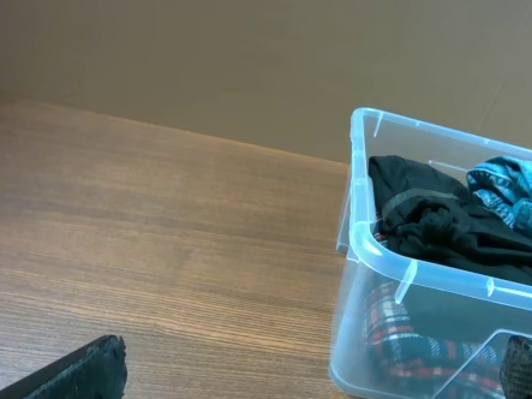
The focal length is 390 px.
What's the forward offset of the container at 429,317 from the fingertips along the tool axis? 4in
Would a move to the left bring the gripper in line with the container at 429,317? no
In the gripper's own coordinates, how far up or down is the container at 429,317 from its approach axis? 3in down
